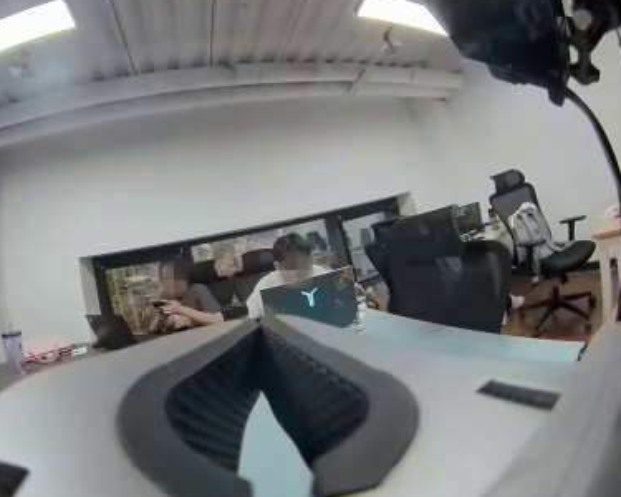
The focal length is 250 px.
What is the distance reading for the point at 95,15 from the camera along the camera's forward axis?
31.23 inches

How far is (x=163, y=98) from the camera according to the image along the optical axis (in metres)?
1.45

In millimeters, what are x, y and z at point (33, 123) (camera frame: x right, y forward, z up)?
(-2091, 1007, 889)

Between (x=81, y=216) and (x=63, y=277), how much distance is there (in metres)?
0.57

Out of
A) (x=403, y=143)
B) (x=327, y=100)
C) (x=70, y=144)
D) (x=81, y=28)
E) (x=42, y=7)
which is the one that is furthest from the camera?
(x=403, y=143)

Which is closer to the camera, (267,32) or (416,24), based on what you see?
(416,24)

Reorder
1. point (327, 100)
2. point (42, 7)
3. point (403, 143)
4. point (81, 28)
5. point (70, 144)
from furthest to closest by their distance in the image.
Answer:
point (403, 143) → point (327, 100) → point (70, 144) → point (81, 28) → point (42, 7)

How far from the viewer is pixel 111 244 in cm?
171.1

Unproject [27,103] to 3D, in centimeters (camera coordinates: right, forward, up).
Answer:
(-197.9, 84.7, 96.7)

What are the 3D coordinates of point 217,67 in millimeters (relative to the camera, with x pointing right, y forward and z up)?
(-623, 1432, 1324)

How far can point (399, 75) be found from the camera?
2.09 meters

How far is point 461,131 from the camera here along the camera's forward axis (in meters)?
2.74

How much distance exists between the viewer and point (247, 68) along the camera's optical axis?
150.0 cm

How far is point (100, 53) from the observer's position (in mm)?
1107

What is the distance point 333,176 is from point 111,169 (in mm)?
2219

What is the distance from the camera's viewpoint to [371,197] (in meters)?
2.77

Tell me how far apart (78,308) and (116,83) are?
6.183 ft

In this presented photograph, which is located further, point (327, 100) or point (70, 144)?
point (327, 100)

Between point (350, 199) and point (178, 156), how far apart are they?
1807 mm

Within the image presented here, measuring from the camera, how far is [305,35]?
1832mm

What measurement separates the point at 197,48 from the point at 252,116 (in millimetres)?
869

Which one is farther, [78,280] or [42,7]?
[78,280]

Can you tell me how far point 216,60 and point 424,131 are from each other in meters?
2.73
